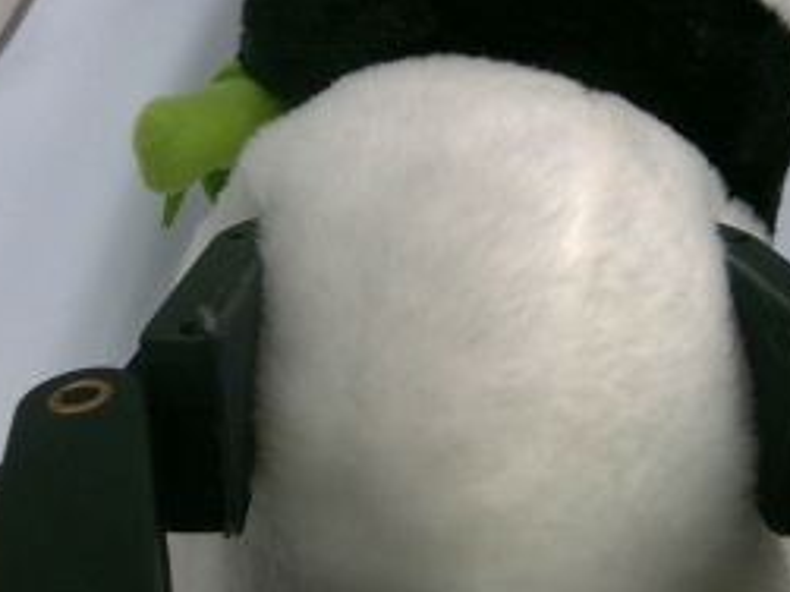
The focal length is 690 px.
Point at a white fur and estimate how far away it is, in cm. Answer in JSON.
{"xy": [508, 448], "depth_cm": 7.3}
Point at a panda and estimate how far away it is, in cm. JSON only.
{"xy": [533, 42], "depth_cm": 12.4}
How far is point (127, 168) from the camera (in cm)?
23.1
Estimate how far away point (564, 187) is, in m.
0.08
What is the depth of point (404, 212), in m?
0.08
